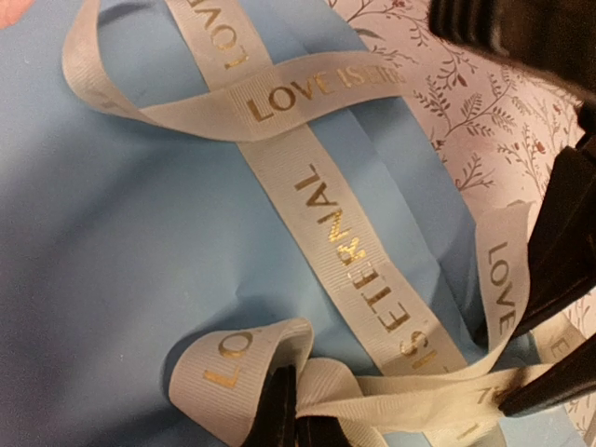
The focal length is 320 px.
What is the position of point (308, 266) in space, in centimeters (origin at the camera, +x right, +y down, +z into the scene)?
(0.4, 1.4, 9.6)

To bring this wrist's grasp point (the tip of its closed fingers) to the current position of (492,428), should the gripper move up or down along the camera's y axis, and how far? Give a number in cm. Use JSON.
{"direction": "down", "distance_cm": 2.4}

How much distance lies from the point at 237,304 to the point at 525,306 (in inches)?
3.69

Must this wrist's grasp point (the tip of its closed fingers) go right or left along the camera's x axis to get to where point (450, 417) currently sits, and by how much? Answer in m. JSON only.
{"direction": "right", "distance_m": 0.047}

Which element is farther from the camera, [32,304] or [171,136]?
[171,136]

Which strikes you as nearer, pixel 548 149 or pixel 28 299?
pixel 28 299

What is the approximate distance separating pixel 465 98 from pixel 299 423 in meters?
0.212

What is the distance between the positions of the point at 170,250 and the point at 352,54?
0.107 meters

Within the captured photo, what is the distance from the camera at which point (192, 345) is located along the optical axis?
7.9 centimetres

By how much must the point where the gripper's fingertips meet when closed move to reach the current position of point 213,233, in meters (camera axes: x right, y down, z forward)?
(-0.025, -0.048, 0.000)

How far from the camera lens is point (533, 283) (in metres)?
0.084

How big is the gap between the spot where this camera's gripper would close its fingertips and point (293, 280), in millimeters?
33

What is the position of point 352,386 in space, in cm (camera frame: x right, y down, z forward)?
(1.5, 4.4, 7.4)

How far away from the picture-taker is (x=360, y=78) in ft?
0.392

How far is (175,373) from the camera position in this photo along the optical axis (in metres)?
0.073

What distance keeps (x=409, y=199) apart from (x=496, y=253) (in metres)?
0.039

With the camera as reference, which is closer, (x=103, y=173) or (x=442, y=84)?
(x=103, y=173)

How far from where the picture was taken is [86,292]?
76 millimetres

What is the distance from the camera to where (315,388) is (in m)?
0.075

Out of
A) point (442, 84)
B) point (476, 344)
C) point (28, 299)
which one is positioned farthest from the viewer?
point (442, 84)

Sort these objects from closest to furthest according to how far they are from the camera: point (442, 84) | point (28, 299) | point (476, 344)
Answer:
point (28, 299), point (476, 344), point (442, 84)

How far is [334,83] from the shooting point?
116mm

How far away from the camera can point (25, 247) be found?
7.3 centimetres

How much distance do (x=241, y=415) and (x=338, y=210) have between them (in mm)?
66

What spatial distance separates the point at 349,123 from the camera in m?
0.113

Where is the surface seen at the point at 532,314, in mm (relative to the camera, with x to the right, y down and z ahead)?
(80, 32, 84)

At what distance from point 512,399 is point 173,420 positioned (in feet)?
0.341
